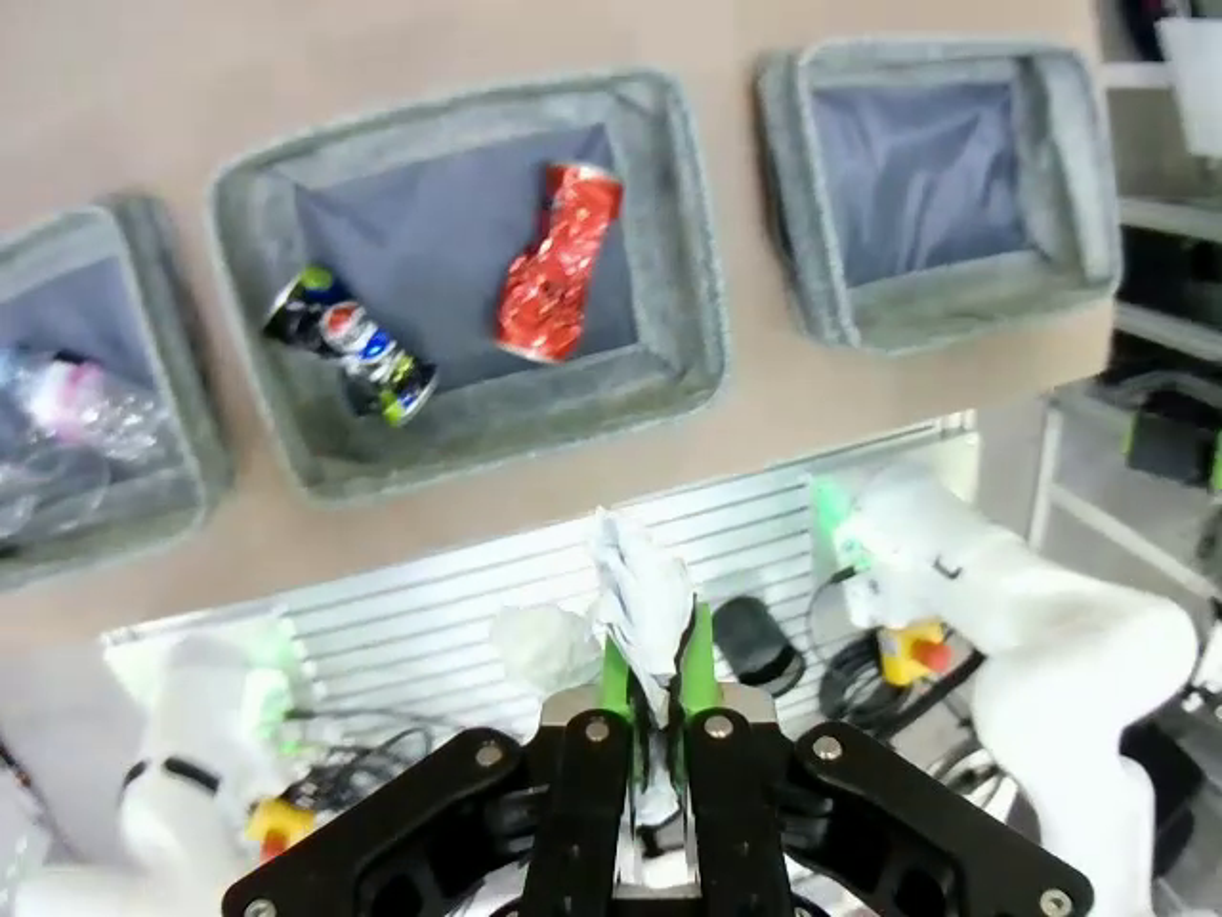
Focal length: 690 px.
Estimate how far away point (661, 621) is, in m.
0.129
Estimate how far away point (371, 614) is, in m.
0.682
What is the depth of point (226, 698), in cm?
59.8
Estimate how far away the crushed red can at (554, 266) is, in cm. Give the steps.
Real size ≈ 12.5 cm
Endpoints: (527, 358), (586, 164)
Apparent size = √((586 - 527)² + (358 - 164)²) = 203 px
Depth = focal length × real size / apparent size = 690 × 12.5 / 203 = 42.5 cm
